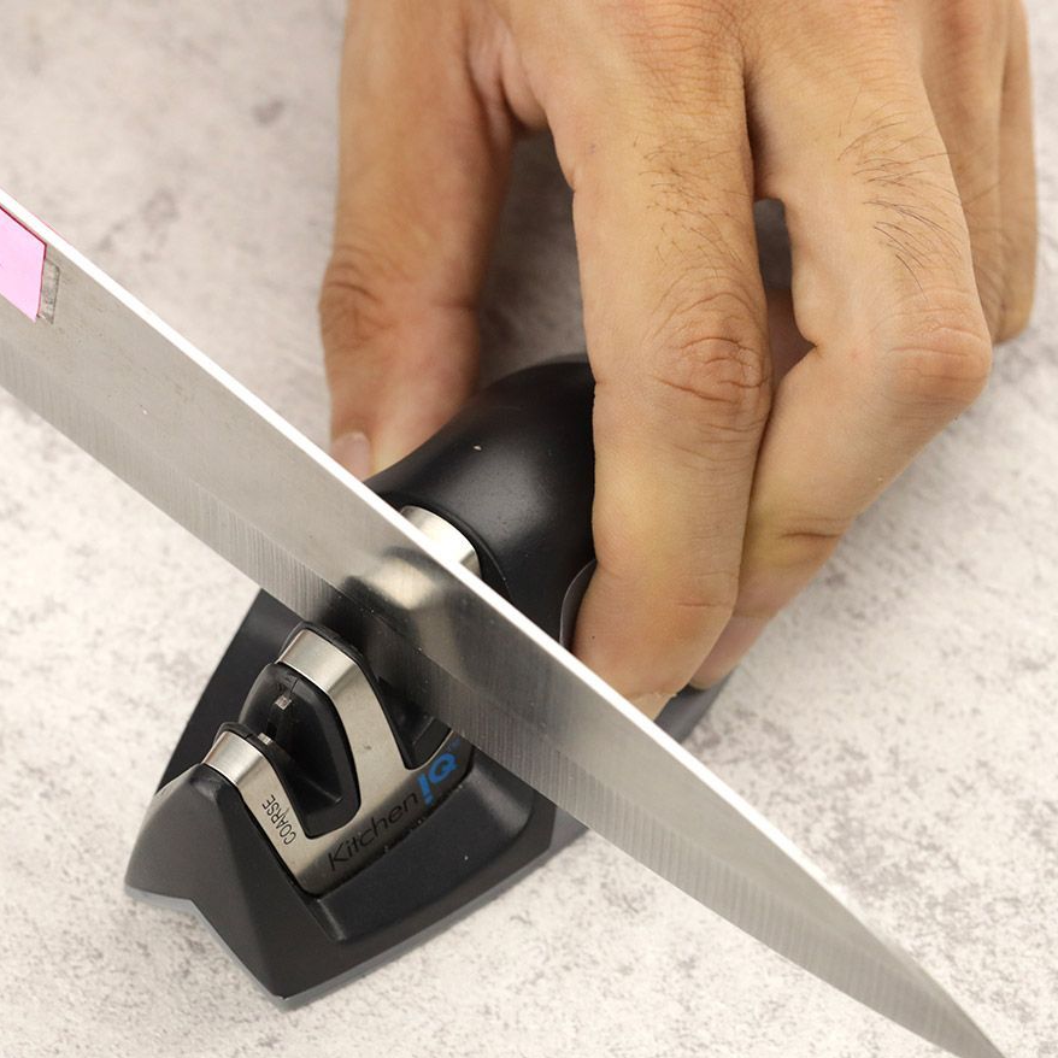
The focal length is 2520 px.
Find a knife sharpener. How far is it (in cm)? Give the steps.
Pixel: (356, 756)
Opposite edges: (236, 956), (588, 371)
Size in pixels = sqrt((588 - 236)^2 + (956 - 371)^2) = 683 px
True size ≈ 8.5 cm
Distance from the camera = focal length * true size / size in pixels = 2520 * 8.5 / 683 = 31.4 cm
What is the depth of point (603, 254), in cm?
31.9
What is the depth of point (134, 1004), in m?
0.334
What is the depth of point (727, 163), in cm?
32.1
